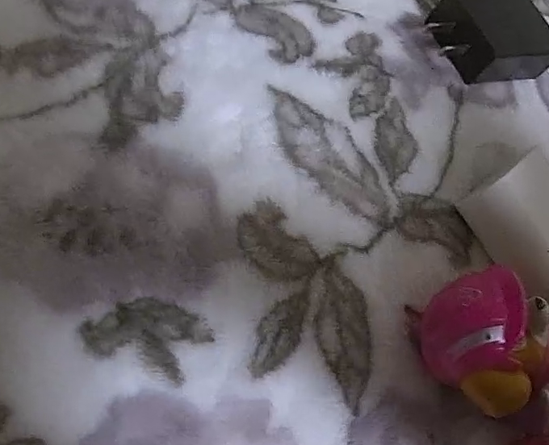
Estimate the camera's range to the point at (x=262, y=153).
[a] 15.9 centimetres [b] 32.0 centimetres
a
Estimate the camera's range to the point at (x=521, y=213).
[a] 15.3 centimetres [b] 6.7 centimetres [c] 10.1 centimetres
a
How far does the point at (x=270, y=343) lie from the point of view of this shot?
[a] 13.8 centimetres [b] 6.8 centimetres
a
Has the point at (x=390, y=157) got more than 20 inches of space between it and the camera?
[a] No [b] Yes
a
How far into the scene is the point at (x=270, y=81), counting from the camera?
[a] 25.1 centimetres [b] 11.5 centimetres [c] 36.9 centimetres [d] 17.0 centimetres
d
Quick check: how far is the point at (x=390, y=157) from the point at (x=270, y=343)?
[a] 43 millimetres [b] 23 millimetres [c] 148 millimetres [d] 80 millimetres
d
